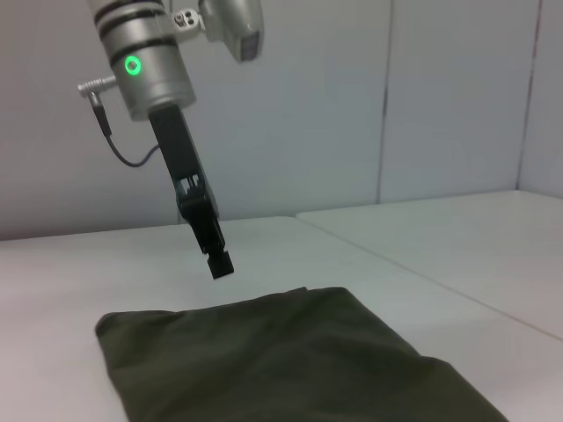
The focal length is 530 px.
Prompt: Depth comparison between the spot at pixel (530, 143) and the shirt at (281, 360): which is farther?
Response: the spot at pixel (530, 143)

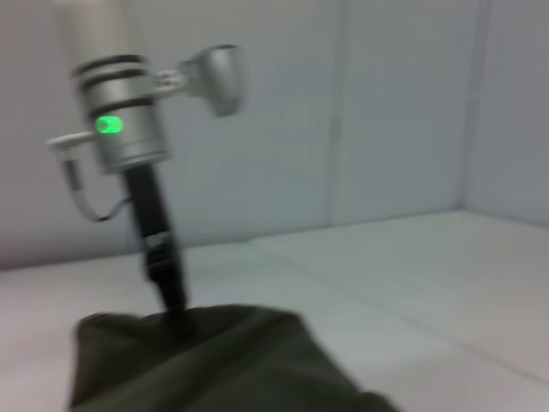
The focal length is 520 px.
Prompt: Depth comparison between the spot at pixel (435, 169) and the spot at pixel (90, 152): which is farther?
Response: the spot at pixel (435, 169)

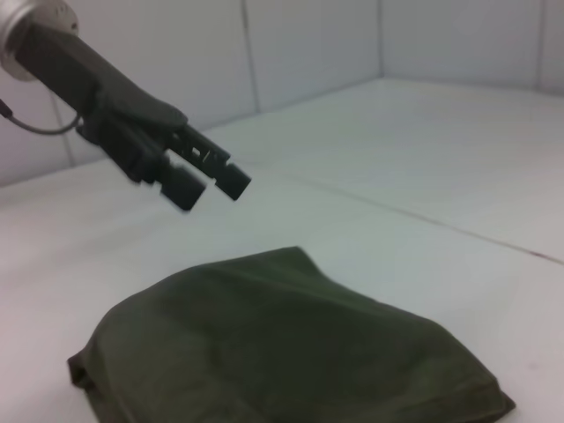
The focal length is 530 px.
Prompt: Depth comparison between the spot at pixel (461, 220) and the shirt at (282, 345): which is farther?
Response: the spot at pixel (461, 220)

